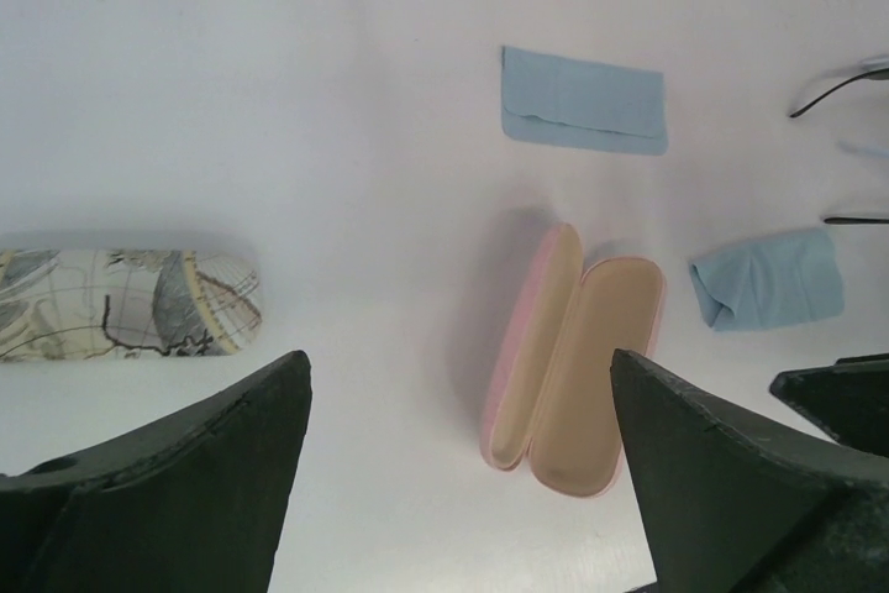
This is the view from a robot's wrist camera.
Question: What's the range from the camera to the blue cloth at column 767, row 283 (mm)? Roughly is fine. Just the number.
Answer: 417

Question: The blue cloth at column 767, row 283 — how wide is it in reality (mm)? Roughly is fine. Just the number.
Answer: 70

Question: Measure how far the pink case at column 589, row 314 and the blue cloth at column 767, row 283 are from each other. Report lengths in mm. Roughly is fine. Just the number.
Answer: 164

